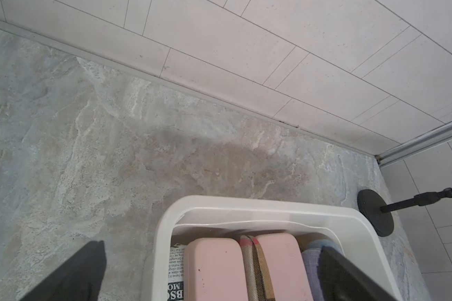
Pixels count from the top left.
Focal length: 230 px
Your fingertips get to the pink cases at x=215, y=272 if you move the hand 1 mm to the right, 160 mm down and 88 mm forward.
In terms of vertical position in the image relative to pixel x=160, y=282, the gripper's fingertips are further up.
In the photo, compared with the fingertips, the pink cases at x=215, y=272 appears lower.
